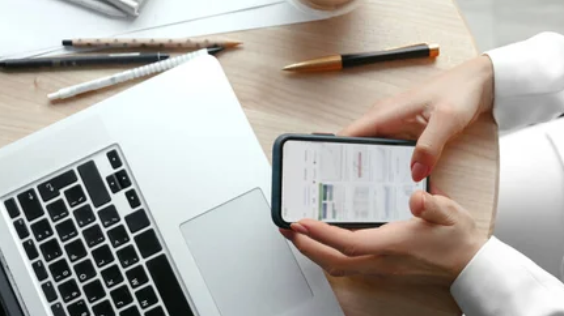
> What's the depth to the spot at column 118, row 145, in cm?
88.8 centimeters.
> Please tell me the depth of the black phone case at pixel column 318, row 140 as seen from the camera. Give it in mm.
859 millimeters.
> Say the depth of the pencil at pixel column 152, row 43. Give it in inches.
36.0 inches.
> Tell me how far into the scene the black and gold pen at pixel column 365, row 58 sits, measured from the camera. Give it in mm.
905 millimeters.
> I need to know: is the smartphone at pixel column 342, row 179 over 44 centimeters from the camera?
Yes.
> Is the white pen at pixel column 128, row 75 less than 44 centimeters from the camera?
No.
